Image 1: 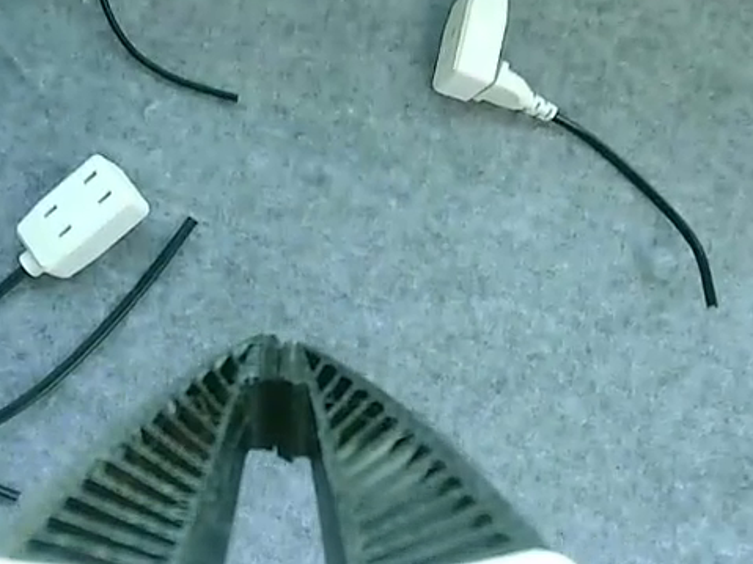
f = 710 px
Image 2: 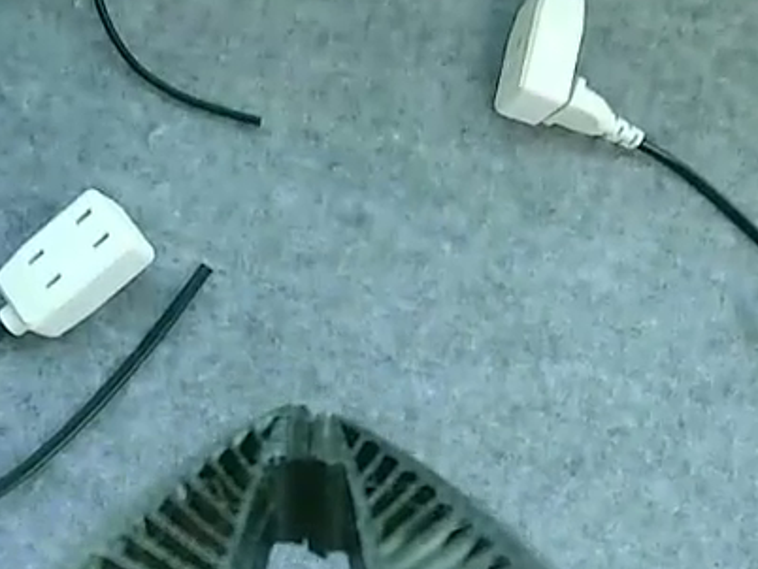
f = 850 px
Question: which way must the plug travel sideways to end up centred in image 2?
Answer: right

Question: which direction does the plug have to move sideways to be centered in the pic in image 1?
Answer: right

